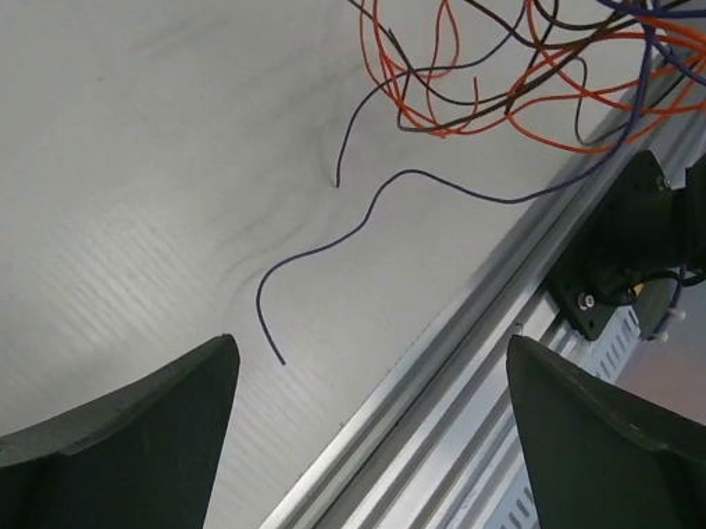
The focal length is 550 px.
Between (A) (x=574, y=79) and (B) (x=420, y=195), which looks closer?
(B) (x=420, y=195)

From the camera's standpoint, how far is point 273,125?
0.317 metres

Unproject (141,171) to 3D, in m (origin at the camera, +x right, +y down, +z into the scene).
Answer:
(-0.108, -0.046, 0.276)

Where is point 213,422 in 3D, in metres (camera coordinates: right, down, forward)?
(-0.034, 0.038, 0.129)

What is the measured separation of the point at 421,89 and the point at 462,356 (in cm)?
18.7

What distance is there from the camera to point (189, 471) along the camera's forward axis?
11.3cm

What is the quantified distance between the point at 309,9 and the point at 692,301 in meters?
0.457

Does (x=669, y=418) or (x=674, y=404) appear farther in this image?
(x=674, y=404)

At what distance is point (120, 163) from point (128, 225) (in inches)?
1.23

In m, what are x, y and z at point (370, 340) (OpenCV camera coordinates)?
(0.009, 0.048, 0.334)

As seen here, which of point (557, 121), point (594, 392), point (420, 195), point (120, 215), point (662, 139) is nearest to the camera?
point (594, 392)

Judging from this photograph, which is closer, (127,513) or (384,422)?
(127,513)

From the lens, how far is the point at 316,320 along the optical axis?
12.43 inches

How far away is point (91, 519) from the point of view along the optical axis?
76 millimetres

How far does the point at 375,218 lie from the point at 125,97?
0.509 feet

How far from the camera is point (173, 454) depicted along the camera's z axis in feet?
0.343

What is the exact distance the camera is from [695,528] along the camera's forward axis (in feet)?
0.197

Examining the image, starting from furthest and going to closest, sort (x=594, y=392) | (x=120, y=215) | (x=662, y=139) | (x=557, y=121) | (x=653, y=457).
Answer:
(x=662, y=139), (x=557, y=121), (x=120, y=215), (x=594, y=392), (x=653, y=457)

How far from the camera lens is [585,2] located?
1.659 ft

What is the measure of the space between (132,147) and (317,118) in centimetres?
10.9

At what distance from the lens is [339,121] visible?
341 millimetres

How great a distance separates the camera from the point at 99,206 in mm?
264

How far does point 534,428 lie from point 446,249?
25.6 centimetres
